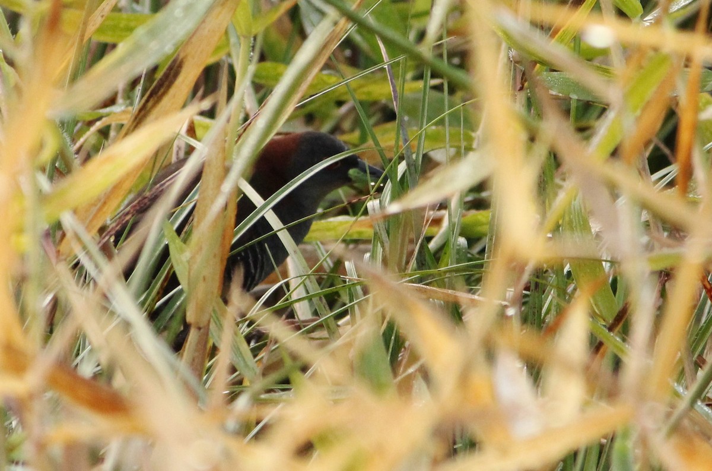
**Question:** Estimate the distance between the camera and the green leaf @ (590, 266).
**Answer:** Estimated at 53.8 cm.

**Question:** Estimate the distance between the camera and point (35, 106).
**Answer:** Estimated at 42.0 cm.

**Question:** Estimate the distance between the camera and the dry brown grass blade @ (209, 250).
**Answer:** Estimated at 48.8 cm.

**Question:** Estimate the distance between the camera and point (129, 54).
**Answer:** Estimated at 44.3 cm.

**Question:** Estimate the distance between the camera and point (26, 132).
**Answer:** Estimated at 41.8 cm.

**Question:** Estimate the distance between the camera and point (13, 388).
**Answer:** Estimated at 41.2 cm.

**Question:** I'd like to know the distance between the dry brown grass blade @ (209, 250) and the green leaf @ (590, 266).
**Answer:** About 16.3 cm, straight-line.

**Question:** Based on this photo, what's the distance between point (13, 388) and point (26, 132)?
**Answer:** I'd say 8.3 cm.

